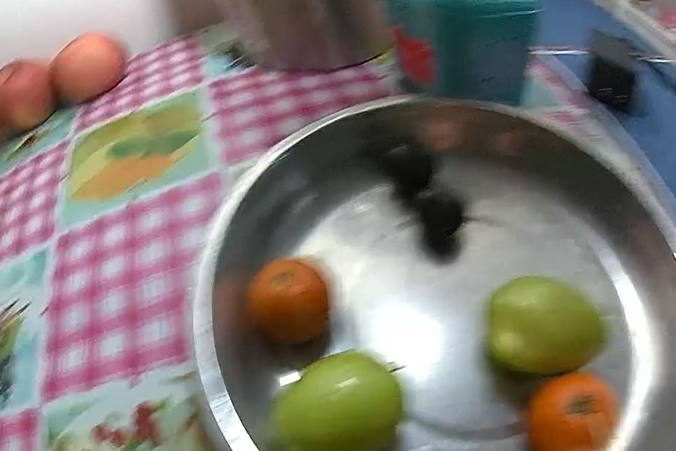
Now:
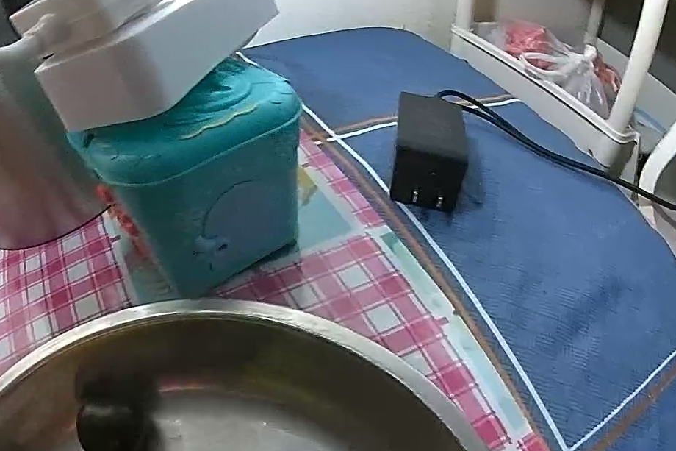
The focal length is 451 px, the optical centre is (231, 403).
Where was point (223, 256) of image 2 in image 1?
[485, 86]
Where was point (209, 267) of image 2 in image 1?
[476, 90]
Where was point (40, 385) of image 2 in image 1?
[357, 128]
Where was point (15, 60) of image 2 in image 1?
out of view
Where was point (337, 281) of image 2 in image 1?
hidden
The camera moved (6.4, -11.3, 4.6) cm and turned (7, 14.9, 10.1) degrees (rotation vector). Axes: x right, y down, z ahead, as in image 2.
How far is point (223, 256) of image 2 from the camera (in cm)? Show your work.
Same point in image 1: (485, 86)
Lens distortion: too large to triangulate
Estimated depth ≈ 18.7 cm
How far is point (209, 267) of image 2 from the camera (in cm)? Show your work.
Same point in image 1: (476, 90)
Lens distortion: too large to triangulate
Estimated depth ≈ 18.9 cm
